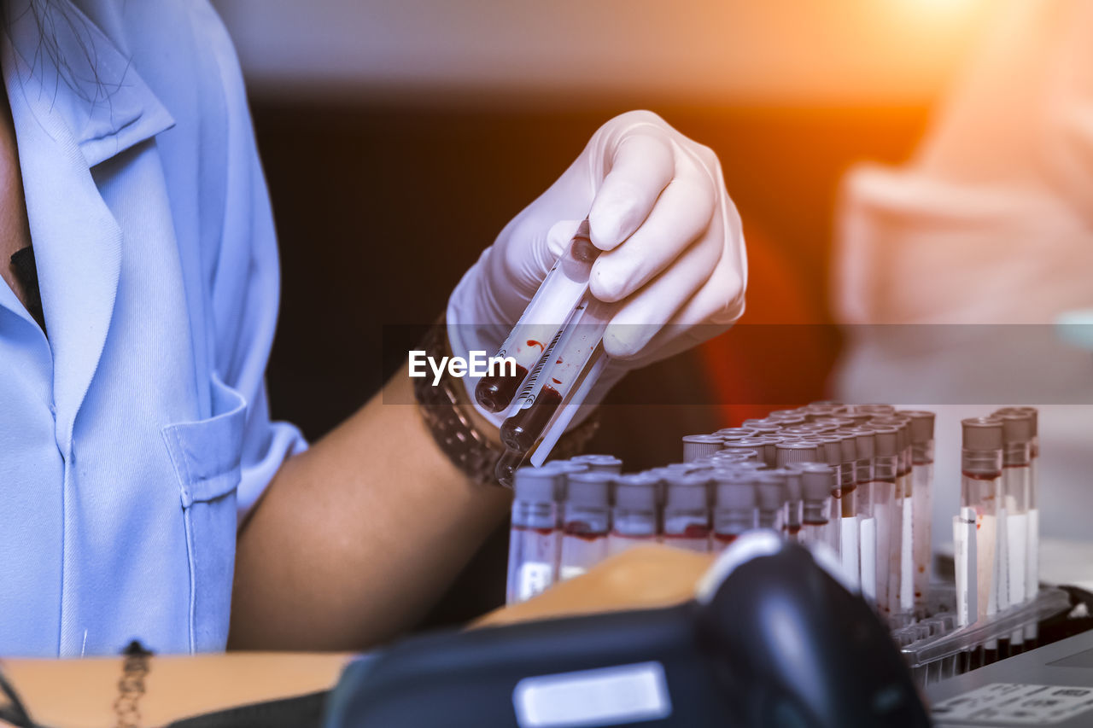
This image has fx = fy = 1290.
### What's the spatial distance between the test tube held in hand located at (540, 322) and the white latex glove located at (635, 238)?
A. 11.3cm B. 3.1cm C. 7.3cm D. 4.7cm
D

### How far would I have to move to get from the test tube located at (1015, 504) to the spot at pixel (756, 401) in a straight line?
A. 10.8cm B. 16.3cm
A

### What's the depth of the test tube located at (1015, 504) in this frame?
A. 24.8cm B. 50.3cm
B

